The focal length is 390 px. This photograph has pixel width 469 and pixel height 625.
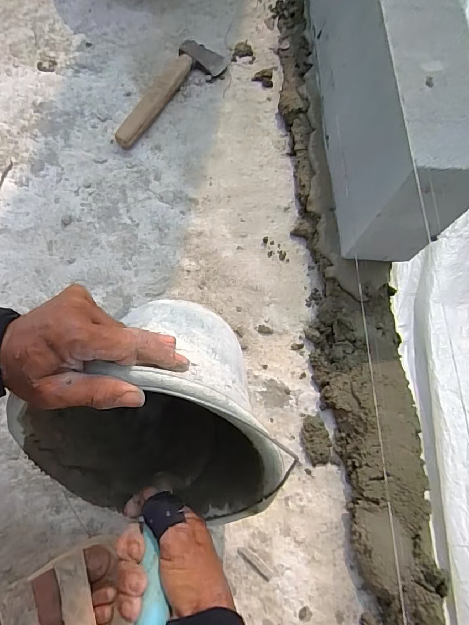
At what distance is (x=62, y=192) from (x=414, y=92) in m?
0.505

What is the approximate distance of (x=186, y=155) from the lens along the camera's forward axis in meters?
0.673

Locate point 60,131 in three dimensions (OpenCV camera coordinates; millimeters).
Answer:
(-308, -317, 663)

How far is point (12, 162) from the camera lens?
627mm

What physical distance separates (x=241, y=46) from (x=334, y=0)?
0.607 feet

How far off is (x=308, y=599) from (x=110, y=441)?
0.939 ft

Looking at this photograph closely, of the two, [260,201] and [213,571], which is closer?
[213,571]

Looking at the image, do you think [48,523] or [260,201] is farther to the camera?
[260,201]

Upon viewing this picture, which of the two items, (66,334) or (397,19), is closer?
(66,334)

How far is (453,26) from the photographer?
19.08 inches

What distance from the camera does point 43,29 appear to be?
0.731 meters

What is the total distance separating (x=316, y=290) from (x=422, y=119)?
252 mm

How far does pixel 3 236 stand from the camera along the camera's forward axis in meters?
0.575

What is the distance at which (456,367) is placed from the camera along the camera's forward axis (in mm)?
811

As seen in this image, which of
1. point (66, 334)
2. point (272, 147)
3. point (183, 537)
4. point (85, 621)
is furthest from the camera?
point (272, 147)

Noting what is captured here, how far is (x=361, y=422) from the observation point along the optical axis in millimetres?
504

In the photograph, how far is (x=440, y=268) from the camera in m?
0.911

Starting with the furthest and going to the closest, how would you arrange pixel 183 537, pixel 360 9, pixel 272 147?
pixel 272 147 > pixel 360 9 > pixel 183 537

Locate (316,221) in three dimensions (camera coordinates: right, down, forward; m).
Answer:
(0.121, -0.139, 0.614)

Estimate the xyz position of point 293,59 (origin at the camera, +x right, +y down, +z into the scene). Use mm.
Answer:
(107, -478, 757)

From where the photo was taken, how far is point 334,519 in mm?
491

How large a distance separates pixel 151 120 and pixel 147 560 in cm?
65.6

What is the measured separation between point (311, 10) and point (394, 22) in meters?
0.364
